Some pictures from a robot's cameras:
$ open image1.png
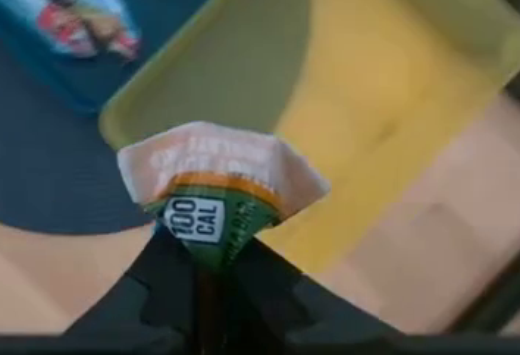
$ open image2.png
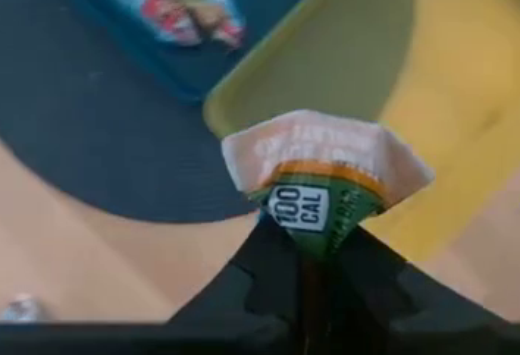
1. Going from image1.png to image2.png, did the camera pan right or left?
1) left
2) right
1
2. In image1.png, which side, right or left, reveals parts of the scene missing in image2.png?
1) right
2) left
1
